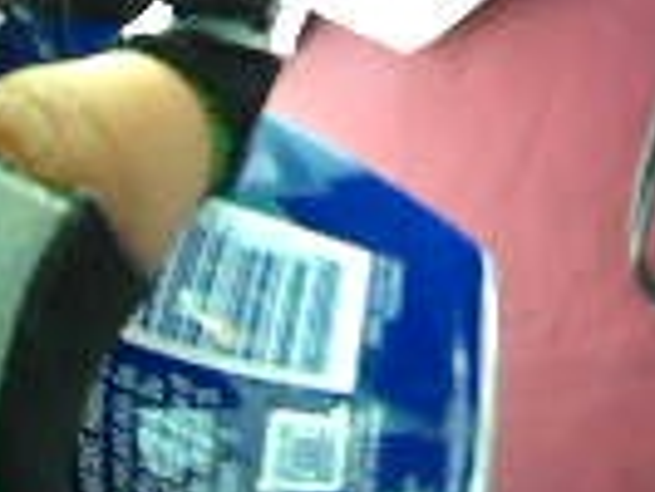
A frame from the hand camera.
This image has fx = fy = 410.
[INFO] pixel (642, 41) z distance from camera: 3.8 inches
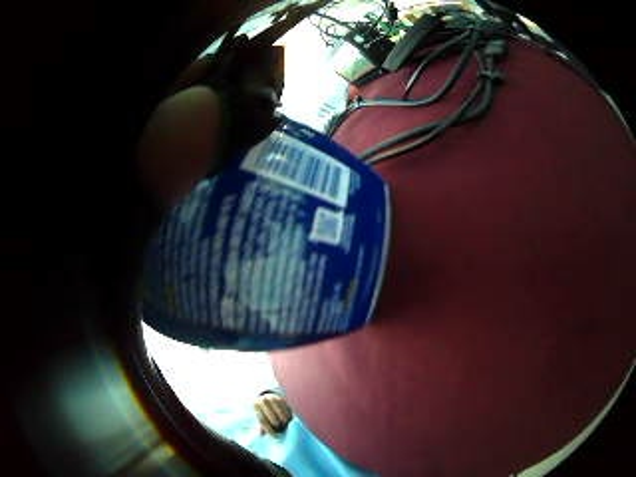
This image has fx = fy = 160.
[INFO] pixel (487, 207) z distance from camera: 2.4 inches
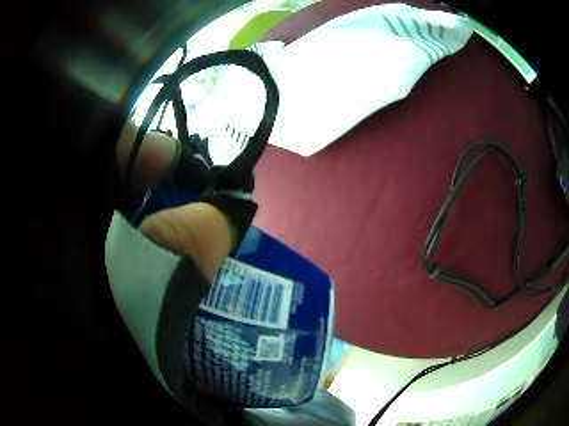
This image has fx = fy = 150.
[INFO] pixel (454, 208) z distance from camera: 3.6 inches
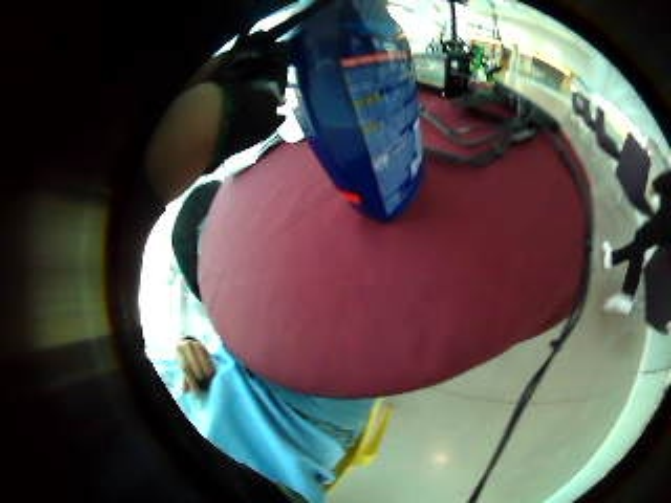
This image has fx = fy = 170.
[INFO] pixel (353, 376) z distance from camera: 4.1 inches
